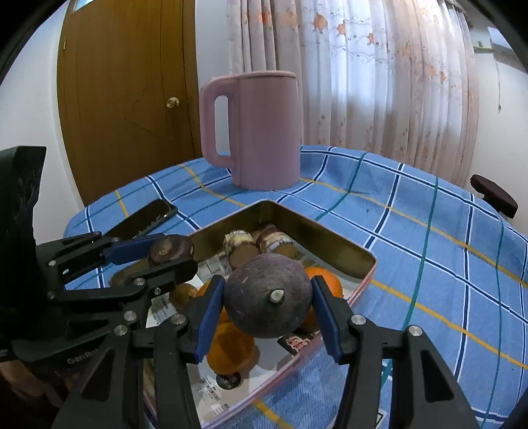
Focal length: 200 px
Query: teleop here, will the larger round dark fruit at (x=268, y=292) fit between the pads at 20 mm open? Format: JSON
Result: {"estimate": false}
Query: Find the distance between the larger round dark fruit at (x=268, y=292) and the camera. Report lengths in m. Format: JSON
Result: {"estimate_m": 0.093}
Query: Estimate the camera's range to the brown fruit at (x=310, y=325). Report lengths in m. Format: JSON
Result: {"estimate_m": 0.144}
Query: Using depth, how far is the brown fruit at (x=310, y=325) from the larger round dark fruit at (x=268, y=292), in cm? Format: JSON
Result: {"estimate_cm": 7.7}
